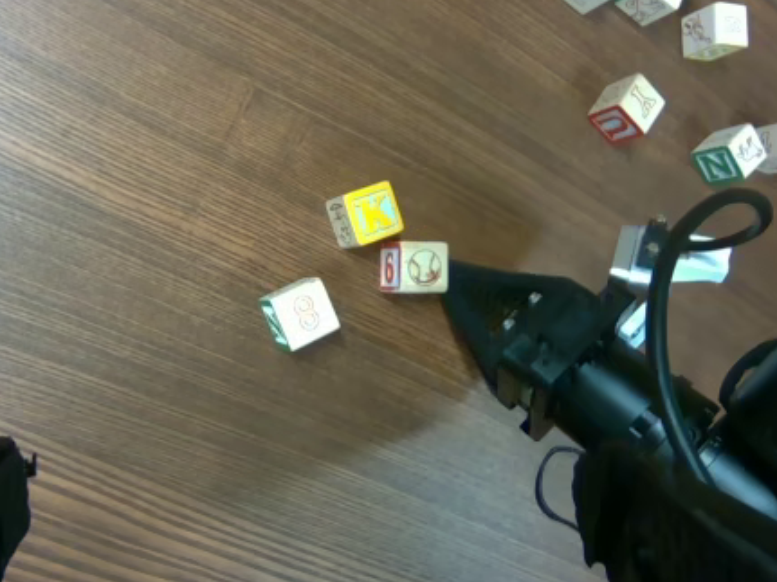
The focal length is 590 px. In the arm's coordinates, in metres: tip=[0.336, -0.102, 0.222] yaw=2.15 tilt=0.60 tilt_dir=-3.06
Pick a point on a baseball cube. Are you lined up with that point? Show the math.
Baseball cube: pixel (626, 109)
Where the gripper would land if lowered straight down: (175, 349)
Error right in the picture: about 0.281 m
Error up in the picture: about 0.156 m
Picture right, in the arm's axes = (cos(yaw), sin(yaw)) = (cos(2.15), sin(2.15)) = (-0.547, 0.837)
Picture up, in the arm's axes = (-sin(yaw), cos(yaw)) = (-0.837, -0.547)
Move = error right * picture right + error up * picture up = 0.281 * (-0.547, 0.837) + 0.156 * (-0.837, -0.547) = (-0.284, 0.150) m
New position = tip + move = (0.336, -0.102) + (-0.284, 0.150) = (0.052, 0.048) m
Distance to move = sqrt((-0.284)^2 + 0.150^2) = 0.321 m
Lined up (within 0.02 m)? 0.321 >= 0.02, so no
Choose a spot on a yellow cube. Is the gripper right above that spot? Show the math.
Yellow cube: pixel (366, 218)
Where the gripper would land if lowered straight down: (175, 349)
Error right in the picture: about 0.098 m
Error up in the picture: about 0.073 m
Picture right, in the arm's axes = (cos(yaw), sin(yaw)) = (cos(2.15), sin(2.15)) = (-0.547, 0.837)
Picture up, in the arm's axes = (-sin(yaw), cos(yaw)) = (-0.837, -0.547)
Move = error right * picture right + error up * picture up = 0.098 * (-0.547, 0.837) + 0.073 * (-0.837, -0.547) = (-0.115, 0.042) m
New position = tip + move = (0.336, -0.102) + (-0.115, 0.042) = (0.221, -0.060) m
Distance to move = sqrt((-0.115)^2 + 0.042^2) = 0.122 m
Lined up (within 0.02 m)? 0.122 >= 0.02, so no
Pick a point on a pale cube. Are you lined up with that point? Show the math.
Pale cube: pixel (301, 318)
Where the gripper would land if lowered straight down: (175, 349)
Error right in the picture: about 0.062 m
Error up in the picture: about 0.019 m
Picture right, in the arm's axes = (cos(yaw), sin(yaw)) = (cos(2.15), sin(2.15)) = (-0.547, 0.837)
Picture up, in the arm's axes = (-sin(yaw), cos(yaw)) = (-0.837, -0.547)
Move = error right * picture right + error up * picture up = 0.062 * (-0.547, 0.837) + 0.019 * (-0.837, -0.547) = (-0.050, 0.042) m
New position = tip + move = (0.336, -0.102) + (-0.050, 0.042) = (0.286, -0.060) m
Distance to move = sqrt((-0.050)^2 + 0.042^2) = 0.065 m
Lined up (within 0.02 m)? 0.065 >= 0.02, so no
